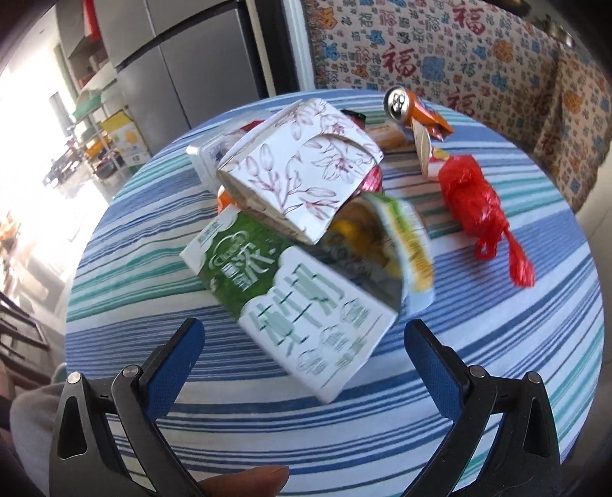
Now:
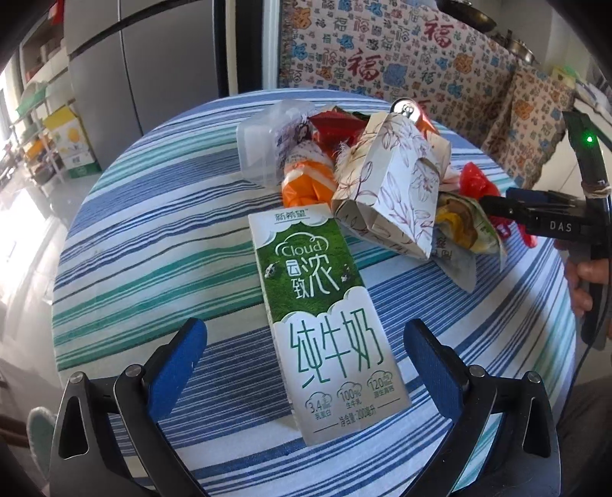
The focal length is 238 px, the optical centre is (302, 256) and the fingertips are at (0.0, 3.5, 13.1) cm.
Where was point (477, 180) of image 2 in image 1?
[461, 173]
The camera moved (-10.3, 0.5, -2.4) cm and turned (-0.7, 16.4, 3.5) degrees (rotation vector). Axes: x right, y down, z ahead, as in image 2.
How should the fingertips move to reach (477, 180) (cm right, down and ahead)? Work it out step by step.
Match in image 1: (461, 173)
Lens distortion: too large to triangulate
Depth ≈ 18.4 cm
Right of the camera ≈ 17.8 cm
Down from the camera ≈ -7.7 cm
From the fingertips = (right, down, depth) - fingertips = (17.8, -7.7, 18.4) - (0.0, 3.5, 13.1) = (17.8, -11.2, 5.3) cm
Between the fingers? no
